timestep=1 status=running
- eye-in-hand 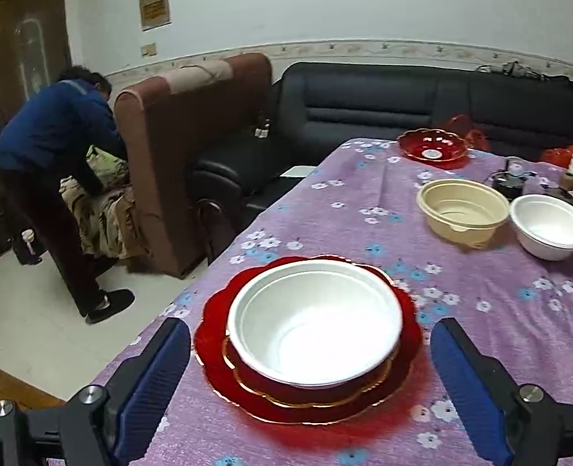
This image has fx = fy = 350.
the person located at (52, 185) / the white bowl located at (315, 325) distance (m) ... 1.344
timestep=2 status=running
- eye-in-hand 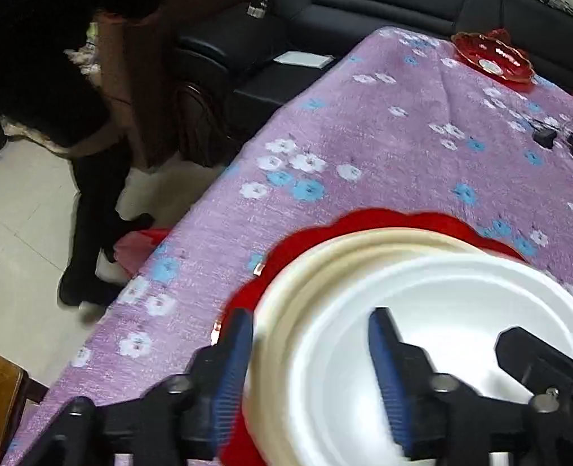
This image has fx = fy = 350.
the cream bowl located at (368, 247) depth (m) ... 0.162
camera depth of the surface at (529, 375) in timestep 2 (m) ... 0.091
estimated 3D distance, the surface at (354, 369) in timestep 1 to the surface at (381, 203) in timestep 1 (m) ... 0.370
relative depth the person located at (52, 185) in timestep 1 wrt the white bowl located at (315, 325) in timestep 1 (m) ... 0.850
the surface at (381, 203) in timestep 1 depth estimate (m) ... 0.561
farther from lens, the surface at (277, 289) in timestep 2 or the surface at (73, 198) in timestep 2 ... surface at (73, 198) in timestep 2
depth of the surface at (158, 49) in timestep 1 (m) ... 2.165
